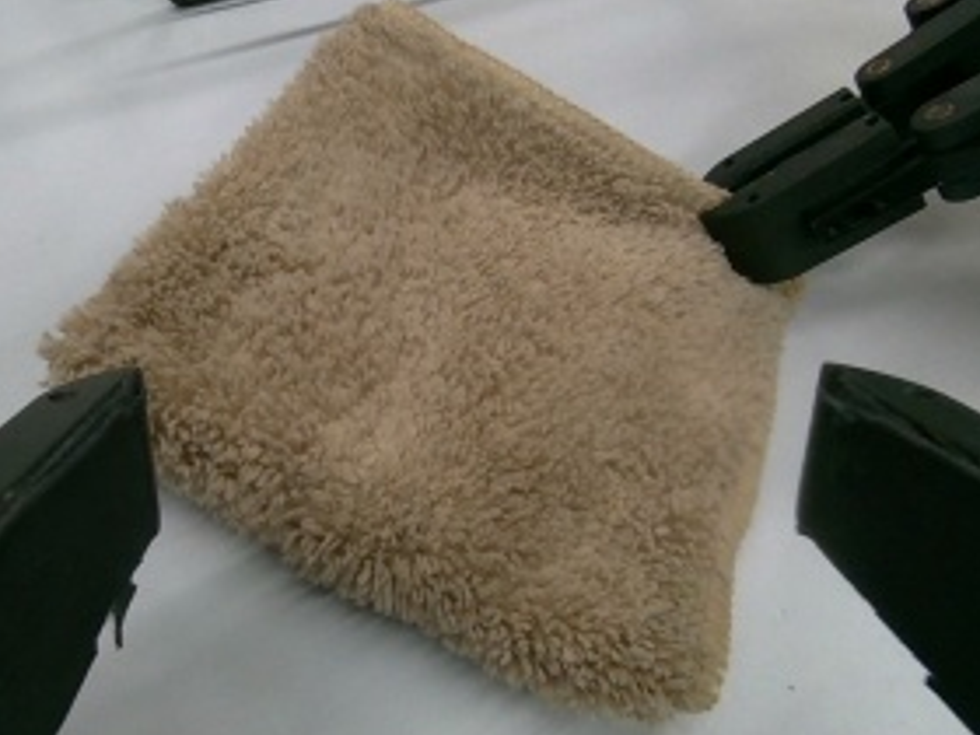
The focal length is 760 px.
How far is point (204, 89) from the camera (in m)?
0.21
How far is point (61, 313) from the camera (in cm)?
16.0
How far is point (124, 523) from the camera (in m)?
0.09
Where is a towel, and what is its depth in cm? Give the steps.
Location: (411, 271)
Opposite edges: (191, 193), (747, 524)
Size in pixels = √((747 − 191)² + (524 − 193)²) = 647 px
Actual size ≈ 13.0 cm
Distance = focal length × actual size / size in pixels = 760 × 13.0 / 647 = 15.3 cm
